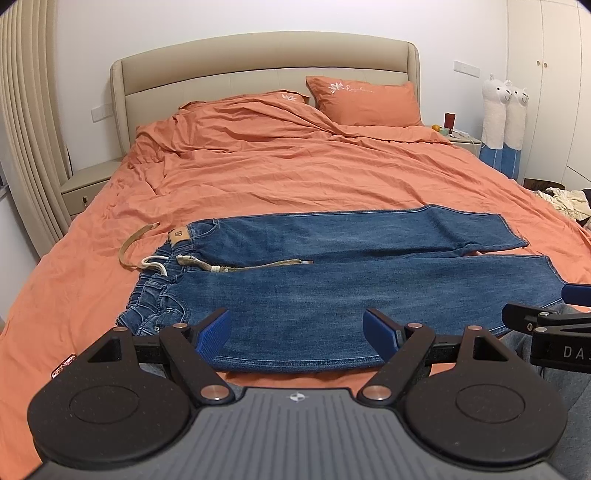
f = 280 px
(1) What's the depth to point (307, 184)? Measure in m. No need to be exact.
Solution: 0.82 metres.
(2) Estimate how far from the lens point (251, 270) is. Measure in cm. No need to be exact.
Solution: 48 centimetres.
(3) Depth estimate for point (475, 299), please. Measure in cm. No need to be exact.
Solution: 42 centimetres.
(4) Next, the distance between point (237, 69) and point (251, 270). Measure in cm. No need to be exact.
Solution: 139 centimetres.
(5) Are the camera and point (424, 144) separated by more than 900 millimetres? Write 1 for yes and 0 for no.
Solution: 1
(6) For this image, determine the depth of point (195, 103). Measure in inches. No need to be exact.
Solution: 51 inches.
